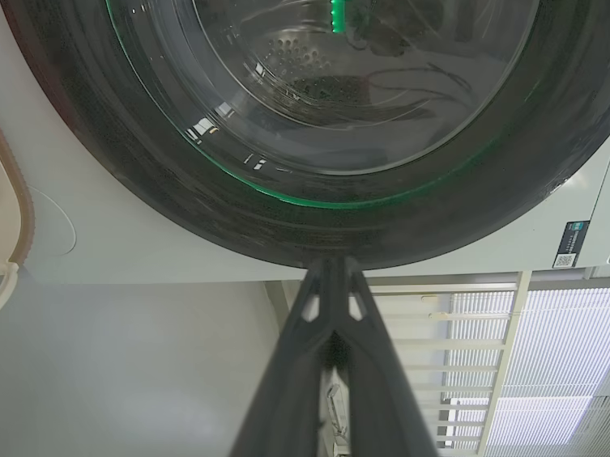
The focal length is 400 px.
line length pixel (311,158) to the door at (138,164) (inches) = 6.2
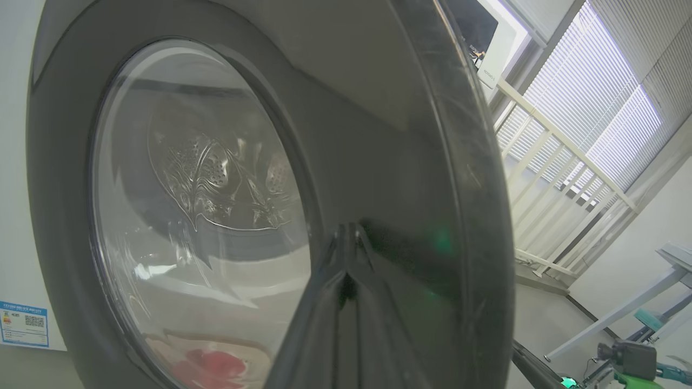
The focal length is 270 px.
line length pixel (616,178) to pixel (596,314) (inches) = 46.4
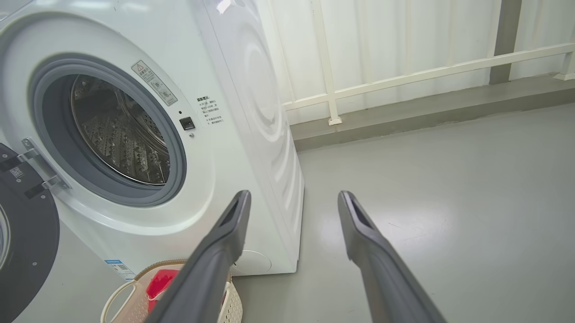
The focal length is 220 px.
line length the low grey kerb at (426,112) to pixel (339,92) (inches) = 17.7
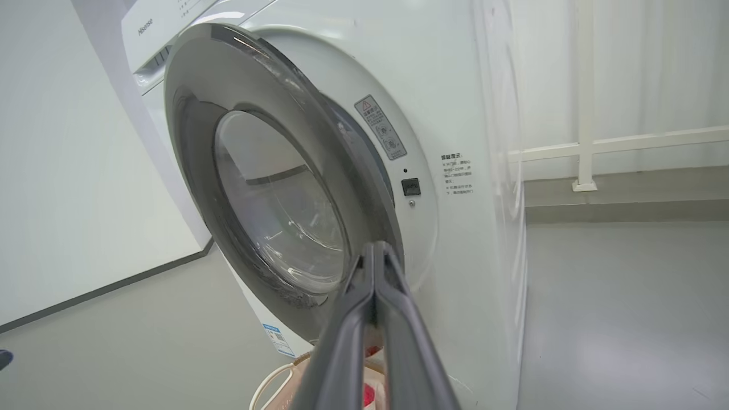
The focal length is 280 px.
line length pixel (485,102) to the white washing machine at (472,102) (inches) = 0.5
